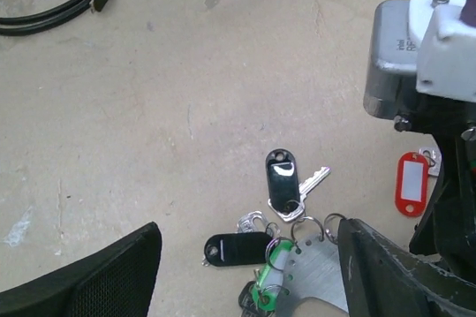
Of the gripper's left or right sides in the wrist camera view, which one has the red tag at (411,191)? right
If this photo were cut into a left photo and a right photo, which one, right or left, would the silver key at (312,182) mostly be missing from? left
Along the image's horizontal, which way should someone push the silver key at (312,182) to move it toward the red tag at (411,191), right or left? right
